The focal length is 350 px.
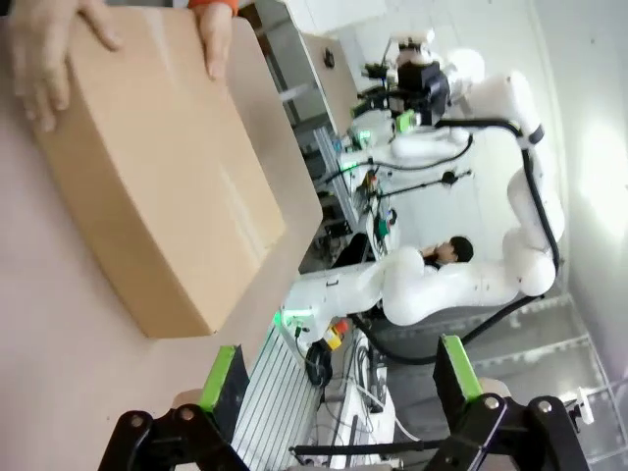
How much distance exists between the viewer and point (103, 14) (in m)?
0.221

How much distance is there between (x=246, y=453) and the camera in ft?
2.164

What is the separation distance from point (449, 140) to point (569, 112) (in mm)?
1779

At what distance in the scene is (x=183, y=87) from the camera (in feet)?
1.144

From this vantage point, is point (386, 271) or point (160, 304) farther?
point (386, 271)

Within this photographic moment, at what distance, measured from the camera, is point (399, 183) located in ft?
9.629

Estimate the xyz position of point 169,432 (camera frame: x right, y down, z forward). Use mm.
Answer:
(-44, 52, 87)

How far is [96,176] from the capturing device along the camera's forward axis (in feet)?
0.879

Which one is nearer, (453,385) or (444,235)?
(453,385)

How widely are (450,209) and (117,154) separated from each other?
3699 mm

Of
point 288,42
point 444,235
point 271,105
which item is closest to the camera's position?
point 271,105

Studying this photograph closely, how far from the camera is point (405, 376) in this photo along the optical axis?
153.98 inches

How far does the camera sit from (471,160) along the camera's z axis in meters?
3.234

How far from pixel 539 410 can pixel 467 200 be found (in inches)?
148.13

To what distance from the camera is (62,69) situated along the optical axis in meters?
0.205

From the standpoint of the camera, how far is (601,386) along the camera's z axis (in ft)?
8.693

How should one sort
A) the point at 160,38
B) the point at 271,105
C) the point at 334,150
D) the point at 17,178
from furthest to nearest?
the point at 334,150 → the point at 271,105 → the point at 160,38 → the point at 17,178

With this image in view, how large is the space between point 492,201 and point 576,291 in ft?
4.871

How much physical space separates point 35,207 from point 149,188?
124 millimetres

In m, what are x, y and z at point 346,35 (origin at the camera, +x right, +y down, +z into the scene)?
(0.241, -2.032, 2.883)

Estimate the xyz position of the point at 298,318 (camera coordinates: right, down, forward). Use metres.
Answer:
(-0.060, 0.176, 0.946)

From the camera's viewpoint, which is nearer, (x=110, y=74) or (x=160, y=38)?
(x=110, y=74)

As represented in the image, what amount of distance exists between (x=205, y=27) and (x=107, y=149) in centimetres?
24.4
